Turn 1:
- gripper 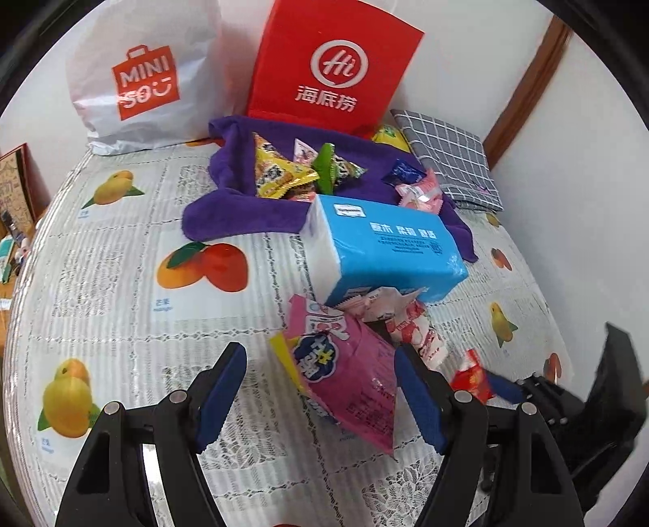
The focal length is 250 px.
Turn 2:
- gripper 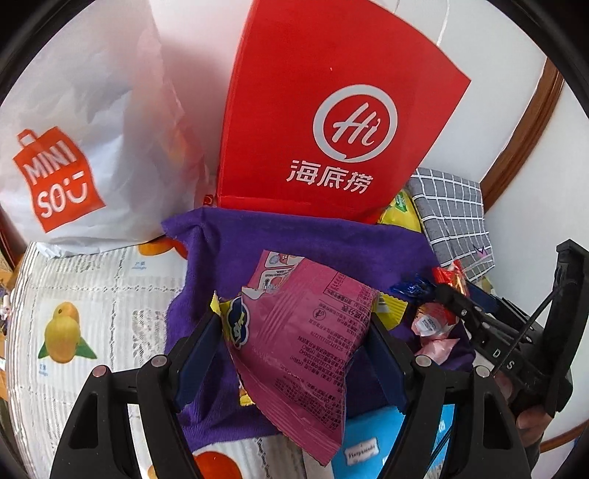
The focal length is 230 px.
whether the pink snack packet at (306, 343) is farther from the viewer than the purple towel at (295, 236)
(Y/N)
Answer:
N
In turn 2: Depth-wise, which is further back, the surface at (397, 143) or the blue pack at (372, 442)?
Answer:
The surface at (397, 143).
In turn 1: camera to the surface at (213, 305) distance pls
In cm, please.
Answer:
Close to 18.2 cm.
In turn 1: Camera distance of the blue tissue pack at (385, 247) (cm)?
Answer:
Somewhere near 19.3 cm.
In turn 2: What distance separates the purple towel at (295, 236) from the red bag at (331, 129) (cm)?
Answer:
I'd say 12.7 cm.
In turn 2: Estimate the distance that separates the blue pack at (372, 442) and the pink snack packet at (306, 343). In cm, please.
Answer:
About 10.6 cm apart.
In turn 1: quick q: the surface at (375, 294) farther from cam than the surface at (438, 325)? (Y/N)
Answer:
N
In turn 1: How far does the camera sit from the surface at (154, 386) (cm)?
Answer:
I'd estimate 13.4 cm.
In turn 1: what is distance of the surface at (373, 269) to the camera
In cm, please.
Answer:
It's roughly 18.0 cm from the lens.
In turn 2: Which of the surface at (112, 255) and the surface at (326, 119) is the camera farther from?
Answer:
The surface at (112, 255) is further.
